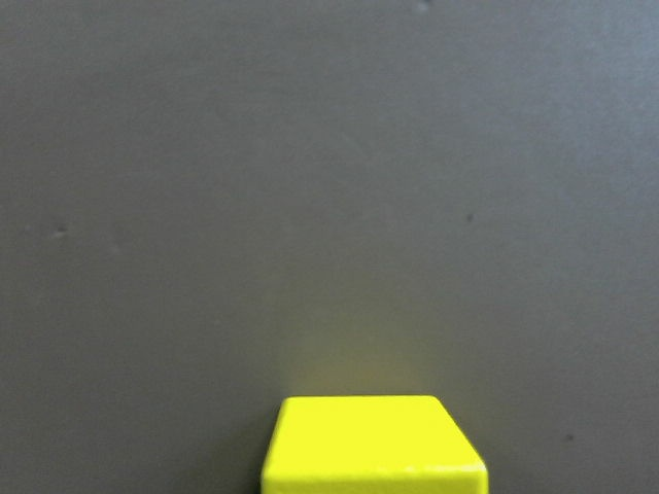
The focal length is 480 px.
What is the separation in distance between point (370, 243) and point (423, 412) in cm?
5.4

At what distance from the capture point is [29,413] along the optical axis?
153 mm

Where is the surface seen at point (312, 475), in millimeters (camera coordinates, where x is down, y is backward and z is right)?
(50, -106, -4)

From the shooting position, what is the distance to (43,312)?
0.153 metres

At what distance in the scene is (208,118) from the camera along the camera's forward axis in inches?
6.03

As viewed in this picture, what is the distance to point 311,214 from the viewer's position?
154mm

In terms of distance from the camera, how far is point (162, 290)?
0.153 metres

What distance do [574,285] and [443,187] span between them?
5.3cm

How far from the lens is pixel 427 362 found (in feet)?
0.507

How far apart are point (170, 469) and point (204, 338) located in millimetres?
44

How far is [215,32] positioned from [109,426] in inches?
5.15

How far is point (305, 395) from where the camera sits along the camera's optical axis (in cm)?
15.4

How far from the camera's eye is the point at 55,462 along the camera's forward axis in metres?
0.153

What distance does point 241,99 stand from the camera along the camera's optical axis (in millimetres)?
153

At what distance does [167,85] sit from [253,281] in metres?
0.068

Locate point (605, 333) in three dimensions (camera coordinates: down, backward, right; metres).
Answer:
(0.027, -0.155, 0.090)

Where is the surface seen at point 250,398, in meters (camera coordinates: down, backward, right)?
(0.048, -0.154, -0.025)

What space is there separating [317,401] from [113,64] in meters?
0.125
